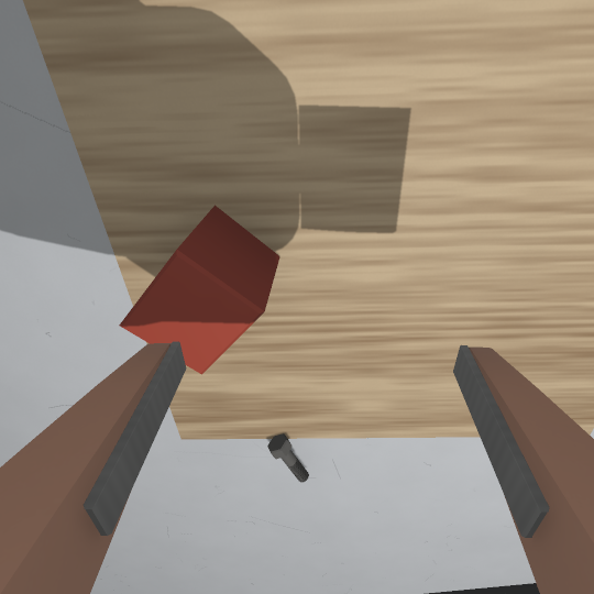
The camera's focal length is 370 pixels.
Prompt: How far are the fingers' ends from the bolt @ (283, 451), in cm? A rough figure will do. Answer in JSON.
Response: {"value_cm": 15}

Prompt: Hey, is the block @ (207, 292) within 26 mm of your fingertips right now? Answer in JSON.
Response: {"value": false}

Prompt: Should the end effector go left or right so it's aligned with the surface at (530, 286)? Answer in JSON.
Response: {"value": "right"}

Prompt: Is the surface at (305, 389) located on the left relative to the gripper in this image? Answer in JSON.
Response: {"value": true}

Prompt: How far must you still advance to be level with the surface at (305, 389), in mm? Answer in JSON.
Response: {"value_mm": 77}

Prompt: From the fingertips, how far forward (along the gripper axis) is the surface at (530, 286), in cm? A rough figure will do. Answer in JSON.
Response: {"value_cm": 8}

